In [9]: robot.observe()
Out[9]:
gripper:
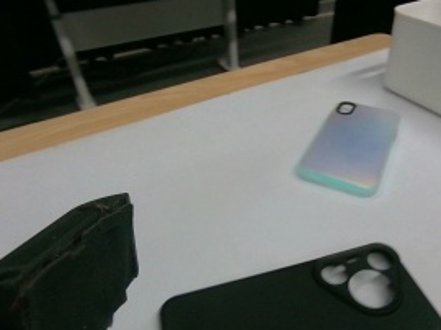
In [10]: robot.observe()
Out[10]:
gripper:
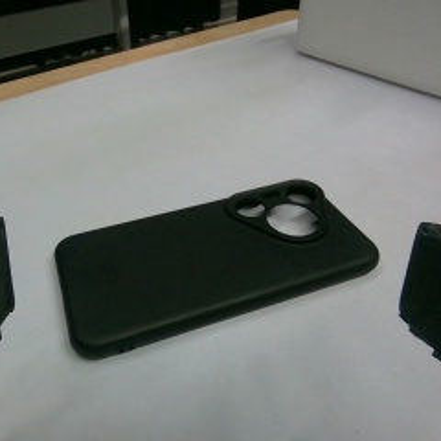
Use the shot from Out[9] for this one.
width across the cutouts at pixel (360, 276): 0.026m.
